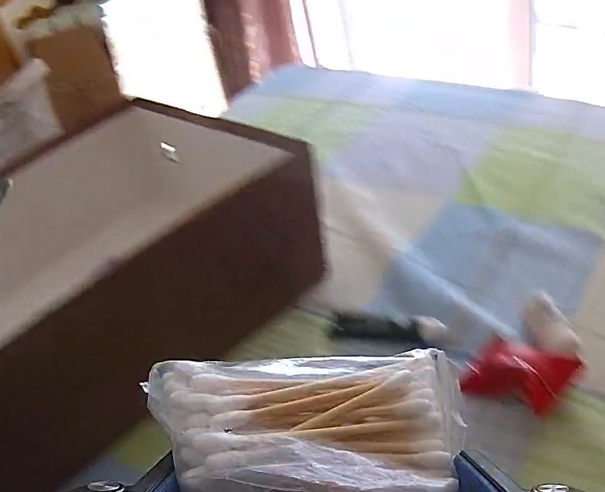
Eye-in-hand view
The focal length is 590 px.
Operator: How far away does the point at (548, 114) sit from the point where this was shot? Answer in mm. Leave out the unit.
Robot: 660
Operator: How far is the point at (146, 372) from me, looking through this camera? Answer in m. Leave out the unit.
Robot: 0.368
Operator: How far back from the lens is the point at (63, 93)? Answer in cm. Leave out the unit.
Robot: 132.3
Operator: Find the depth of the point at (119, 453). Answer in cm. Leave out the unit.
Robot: 36.4
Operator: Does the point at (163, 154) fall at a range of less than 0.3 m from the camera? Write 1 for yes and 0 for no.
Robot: 0
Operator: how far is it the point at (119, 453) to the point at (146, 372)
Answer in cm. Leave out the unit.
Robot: 6.0
